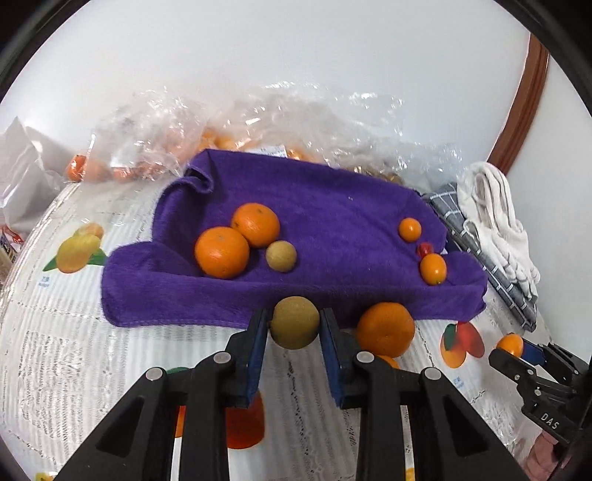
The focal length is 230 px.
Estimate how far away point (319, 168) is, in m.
0.29
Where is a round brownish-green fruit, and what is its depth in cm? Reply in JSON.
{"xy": [295, 323], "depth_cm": 10.7}
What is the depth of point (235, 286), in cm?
12.6
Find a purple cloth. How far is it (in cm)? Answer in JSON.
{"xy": [340, 219], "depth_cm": 26.2}
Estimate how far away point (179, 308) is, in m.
0.12
